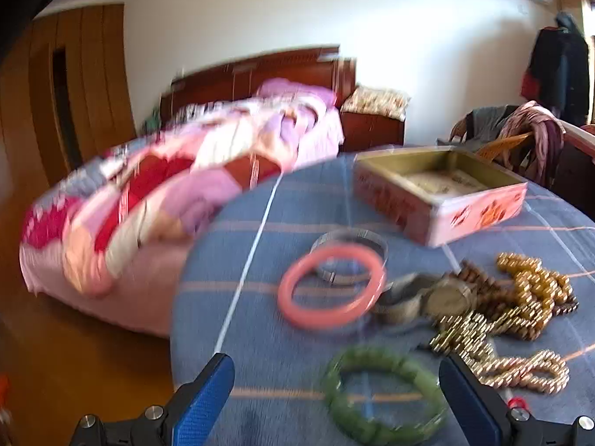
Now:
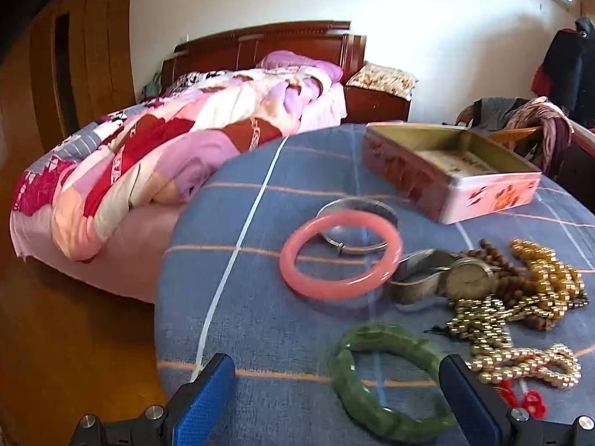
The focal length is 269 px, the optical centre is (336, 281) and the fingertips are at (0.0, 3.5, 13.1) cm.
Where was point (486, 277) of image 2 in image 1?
[464, 297]
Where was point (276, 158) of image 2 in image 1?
[274, 195]
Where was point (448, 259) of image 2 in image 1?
[429, 283]
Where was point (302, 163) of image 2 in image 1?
[297, 200]
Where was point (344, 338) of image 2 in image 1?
[334, 361]
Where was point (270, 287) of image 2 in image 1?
[270, 320]
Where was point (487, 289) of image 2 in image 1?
[467, 307]
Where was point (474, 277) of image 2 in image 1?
[453, 298]
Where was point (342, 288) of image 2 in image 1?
[333, 317]
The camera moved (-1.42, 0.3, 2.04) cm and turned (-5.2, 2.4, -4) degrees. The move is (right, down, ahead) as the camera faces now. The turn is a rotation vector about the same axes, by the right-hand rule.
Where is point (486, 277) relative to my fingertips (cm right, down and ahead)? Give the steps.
Same point in image 1: (464, 297)
Lens distortion: too large to triangulate
Estimated depth ~ 14.5 cm
Right of the camera ~ 9.1 cm
Down from the camera ~ -0.3 cm
Offset = (right, down, depth) - fingertips = (9.1, -0.3, 14.5) - (0.0, 3.5, 13.1) = (9.1, -3.8, 1.4) cm
Between the fingers? no
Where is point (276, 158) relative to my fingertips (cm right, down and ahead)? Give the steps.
Same point in image 1: (274, 195)
Lens distortion: too large to triangulate
Estimated depth ~ 27.3 cm
Right of the camera ~ -6.6 cm
Down from the camera ~ -13.8 cm
Offset = (right, down, depth) - fingertips = (-6.6, -13.8, 27.3) - (0.0, 3.5, 13.1) = (-6.6, -17.3, 14.2) cm
Between the fingers? no
